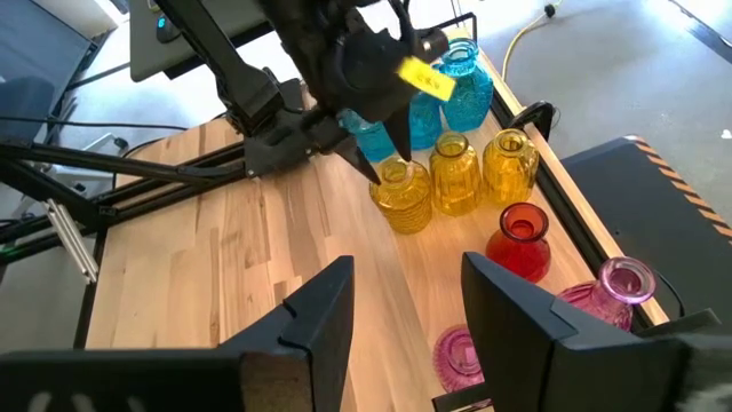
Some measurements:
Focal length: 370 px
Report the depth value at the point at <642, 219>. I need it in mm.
Around 1276 mm.

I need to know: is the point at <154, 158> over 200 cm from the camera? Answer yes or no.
No.

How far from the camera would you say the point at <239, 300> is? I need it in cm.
Around 54.4 cm.

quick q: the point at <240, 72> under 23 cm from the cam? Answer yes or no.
No.

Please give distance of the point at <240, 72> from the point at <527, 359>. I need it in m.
Around 0.529 m.

